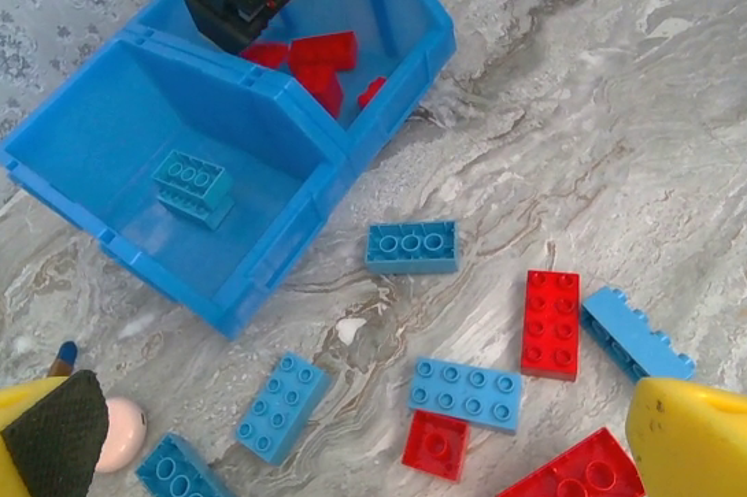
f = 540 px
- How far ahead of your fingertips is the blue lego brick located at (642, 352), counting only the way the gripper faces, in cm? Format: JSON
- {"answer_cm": 16.2}
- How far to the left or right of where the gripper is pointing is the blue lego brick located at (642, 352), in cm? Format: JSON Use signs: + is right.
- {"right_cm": 15.6}
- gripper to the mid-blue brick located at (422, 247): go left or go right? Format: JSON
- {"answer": "right"}
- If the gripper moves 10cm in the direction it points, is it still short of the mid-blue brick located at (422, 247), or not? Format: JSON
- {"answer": true}
